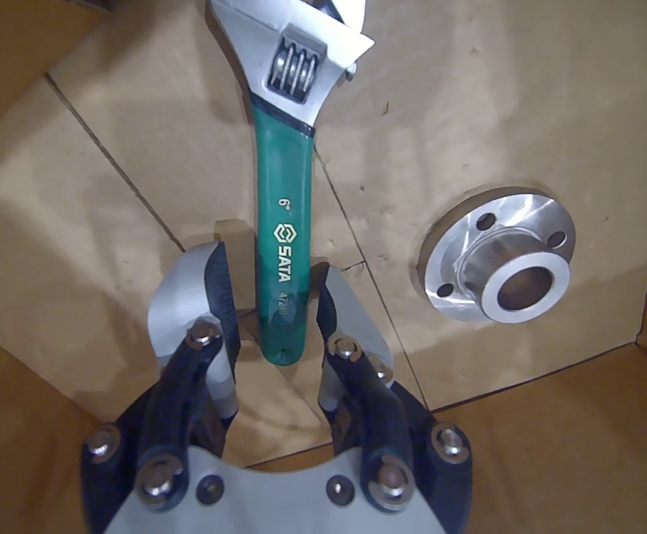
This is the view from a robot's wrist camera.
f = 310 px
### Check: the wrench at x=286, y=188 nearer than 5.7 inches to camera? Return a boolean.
true

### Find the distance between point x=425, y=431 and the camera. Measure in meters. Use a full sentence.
Point x=425, y=431 sits 0.079 meters from the camera.

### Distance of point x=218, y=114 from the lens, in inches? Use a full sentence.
Point x=218, y=114 appears at a camera distance of 4.1 inches.

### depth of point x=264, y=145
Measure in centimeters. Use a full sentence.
The range from the camera to point x=264, y=145 is 10.2 centimeters.

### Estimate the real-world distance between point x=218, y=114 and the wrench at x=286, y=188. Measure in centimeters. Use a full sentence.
distance from point x=218, y=114 to the wrench at x=286, y=188 is roughly 3.5 centimeters

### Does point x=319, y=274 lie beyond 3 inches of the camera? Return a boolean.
true

